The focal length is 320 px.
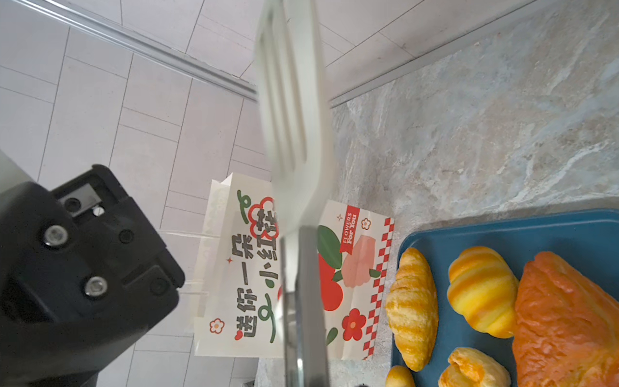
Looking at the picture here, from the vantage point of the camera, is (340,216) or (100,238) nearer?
(100,238)

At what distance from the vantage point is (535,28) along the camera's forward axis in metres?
0.39

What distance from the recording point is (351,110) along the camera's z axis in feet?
2.34

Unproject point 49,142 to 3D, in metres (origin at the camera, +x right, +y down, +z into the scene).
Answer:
(-0.548, -0.098, 0.696)

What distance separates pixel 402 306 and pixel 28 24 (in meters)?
0.86

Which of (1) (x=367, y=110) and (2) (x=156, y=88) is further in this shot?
(2) (x=156, y=88)

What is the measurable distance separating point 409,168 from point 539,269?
250mm

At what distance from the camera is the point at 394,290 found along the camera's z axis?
412mm

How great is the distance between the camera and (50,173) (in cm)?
69.5

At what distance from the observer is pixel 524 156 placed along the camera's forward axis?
1.196 ft

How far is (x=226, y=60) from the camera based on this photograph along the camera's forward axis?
0.77 m

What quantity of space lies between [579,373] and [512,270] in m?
0.10

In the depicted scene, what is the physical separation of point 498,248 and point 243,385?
78.3 cm

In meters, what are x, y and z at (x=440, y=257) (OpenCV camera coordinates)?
(0.171, 0.080, 0.417)

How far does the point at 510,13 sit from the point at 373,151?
26.5 centimetres

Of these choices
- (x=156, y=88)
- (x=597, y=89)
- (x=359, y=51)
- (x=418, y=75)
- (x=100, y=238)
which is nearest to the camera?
(x=100, y=238)

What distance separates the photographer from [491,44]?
1.449 feet

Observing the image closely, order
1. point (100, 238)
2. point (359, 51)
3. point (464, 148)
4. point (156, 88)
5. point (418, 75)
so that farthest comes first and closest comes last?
point (156, 88) > point (359, 51) > point (418, 75) > point (464, 148) > point (100, 238)

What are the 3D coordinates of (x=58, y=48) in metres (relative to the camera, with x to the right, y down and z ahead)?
(-0.523, -0.279, 0.703)

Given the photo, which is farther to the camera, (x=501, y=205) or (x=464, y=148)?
(x=464, y=148)

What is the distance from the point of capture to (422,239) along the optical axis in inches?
17.74

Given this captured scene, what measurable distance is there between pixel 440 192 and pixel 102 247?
416mm

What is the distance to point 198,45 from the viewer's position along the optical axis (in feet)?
2.42
